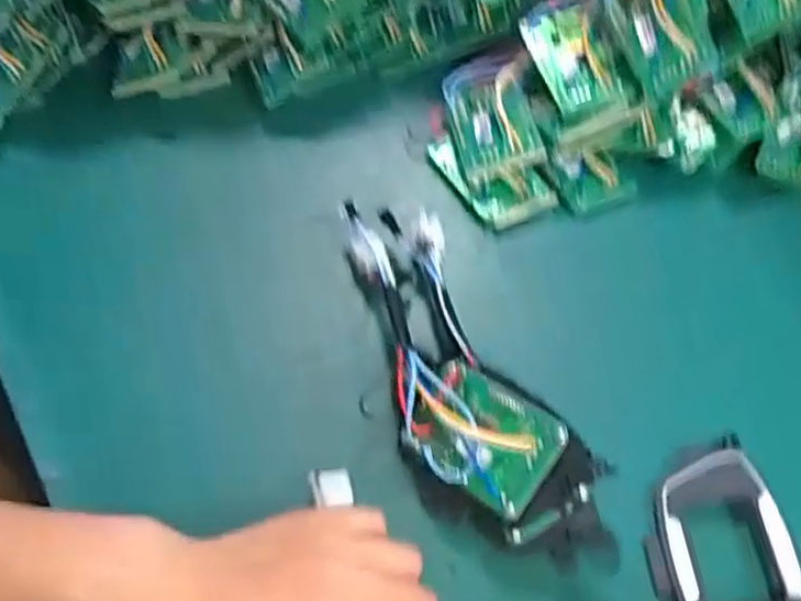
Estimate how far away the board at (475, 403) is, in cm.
40.3
